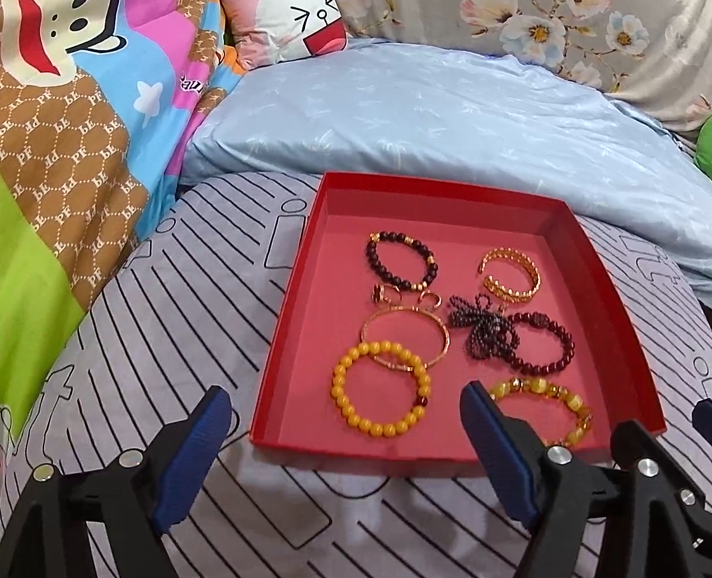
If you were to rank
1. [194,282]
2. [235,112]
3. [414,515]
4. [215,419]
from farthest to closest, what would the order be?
[235,112], [194,282], [414,515], [215,419]

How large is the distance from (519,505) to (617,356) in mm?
203

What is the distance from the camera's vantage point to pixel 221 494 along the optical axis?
16.0 cm

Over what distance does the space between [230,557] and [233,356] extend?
13.5cm

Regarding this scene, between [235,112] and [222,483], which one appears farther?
[235,112]

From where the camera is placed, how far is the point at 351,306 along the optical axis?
25.5cm

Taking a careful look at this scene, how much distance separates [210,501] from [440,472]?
13.0cm

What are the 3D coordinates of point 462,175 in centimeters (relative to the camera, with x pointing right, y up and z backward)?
(12.2, 12.9, -36.3)

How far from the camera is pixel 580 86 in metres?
0.764

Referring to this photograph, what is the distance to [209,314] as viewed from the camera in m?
0.247

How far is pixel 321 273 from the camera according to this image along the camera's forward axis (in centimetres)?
27.6

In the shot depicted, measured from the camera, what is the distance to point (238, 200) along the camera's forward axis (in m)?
0.353

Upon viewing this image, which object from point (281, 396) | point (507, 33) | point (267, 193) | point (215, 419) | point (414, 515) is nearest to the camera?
point (215, 419)

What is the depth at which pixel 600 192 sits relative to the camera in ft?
1.152

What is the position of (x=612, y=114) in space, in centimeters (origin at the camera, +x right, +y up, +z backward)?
(73.5, 49.7, -68.2)

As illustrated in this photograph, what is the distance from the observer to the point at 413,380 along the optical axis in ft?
0.703

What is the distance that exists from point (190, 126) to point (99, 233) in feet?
0.728

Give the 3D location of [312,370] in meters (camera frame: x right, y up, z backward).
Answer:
(-0.028, -0.053, -0.218)

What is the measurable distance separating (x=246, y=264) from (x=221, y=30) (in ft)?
1.986

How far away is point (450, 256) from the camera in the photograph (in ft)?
0.969

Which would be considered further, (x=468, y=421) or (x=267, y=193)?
(x=267, y=193)

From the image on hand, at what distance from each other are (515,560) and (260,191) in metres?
0.401

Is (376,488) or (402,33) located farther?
(402,33)
